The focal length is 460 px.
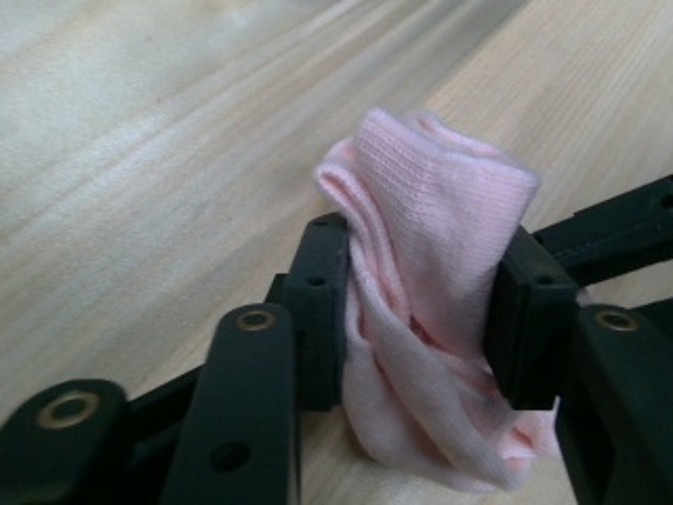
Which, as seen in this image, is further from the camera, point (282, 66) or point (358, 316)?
point (282, 66)

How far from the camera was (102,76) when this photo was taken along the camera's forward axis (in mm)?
107

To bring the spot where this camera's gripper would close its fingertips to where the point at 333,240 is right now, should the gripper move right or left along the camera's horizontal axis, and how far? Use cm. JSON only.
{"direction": "left", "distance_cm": 2.1}

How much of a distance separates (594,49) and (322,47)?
0.361 feet

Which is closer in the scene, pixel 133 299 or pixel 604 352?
pixel 604 352

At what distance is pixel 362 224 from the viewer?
0.085 metres

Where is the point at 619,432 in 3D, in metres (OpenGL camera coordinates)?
(0.030, -0.019, -0.046)

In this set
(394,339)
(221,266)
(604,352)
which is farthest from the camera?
(221,266)

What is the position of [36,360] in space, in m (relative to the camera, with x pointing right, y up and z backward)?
(-0.056, -0.020, -0.091)

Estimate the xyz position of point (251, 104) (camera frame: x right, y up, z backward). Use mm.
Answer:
(-21, 37, -116)

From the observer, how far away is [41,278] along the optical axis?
9.4cm

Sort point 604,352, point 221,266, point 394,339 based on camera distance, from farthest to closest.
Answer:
point 221,266 > point 394,339 > point 604,352

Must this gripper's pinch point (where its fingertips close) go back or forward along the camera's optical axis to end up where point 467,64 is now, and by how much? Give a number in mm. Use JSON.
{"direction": "forward", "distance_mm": 32}

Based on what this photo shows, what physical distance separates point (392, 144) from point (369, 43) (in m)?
0.069

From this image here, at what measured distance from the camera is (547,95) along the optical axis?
0.492 ft

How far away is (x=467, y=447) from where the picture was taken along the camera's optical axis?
8.0cm

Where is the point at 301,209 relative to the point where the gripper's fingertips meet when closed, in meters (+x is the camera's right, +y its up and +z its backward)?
(-0.028, 0.013, -0.003)

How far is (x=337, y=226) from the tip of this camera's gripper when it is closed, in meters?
0.031

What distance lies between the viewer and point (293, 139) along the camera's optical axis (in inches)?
4.61

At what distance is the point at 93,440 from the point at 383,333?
4.7 centimetres

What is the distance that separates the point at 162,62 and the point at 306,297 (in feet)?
0.251

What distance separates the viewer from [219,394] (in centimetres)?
5.2

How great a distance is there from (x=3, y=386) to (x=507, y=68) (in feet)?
0.514

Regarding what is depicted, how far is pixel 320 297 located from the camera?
0.069m

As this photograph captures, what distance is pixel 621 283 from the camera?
14.0 cm

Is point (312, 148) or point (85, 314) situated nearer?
point (85, 314)
